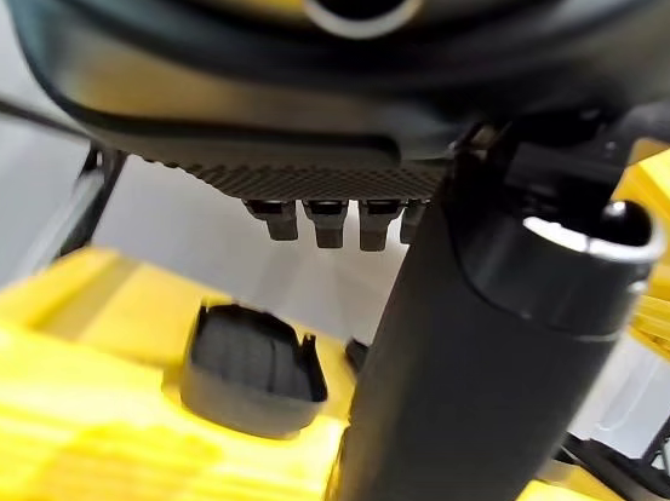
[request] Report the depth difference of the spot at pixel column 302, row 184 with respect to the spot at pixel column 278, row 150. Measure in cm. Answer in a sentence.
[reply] The camera's distance to the spot at pixel column 302, row 184 is greater than its distance to the spot at pixel column 278, row 150 by 2.7 centimetres.
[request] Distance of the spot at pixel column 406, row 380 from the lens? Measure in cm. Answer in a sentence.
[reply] The estimated depth of the spot at pixel column 406, row 380 from the camera is 7.6 centimetres.
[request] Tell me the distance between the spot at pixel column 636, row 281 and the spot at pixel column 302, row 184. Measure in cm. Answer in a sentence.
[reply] In the real scene, the spot at pixel column 636, row 281 and the spot at pixel column 302, row 184 are separated by 6.9 centimetres, point to point.
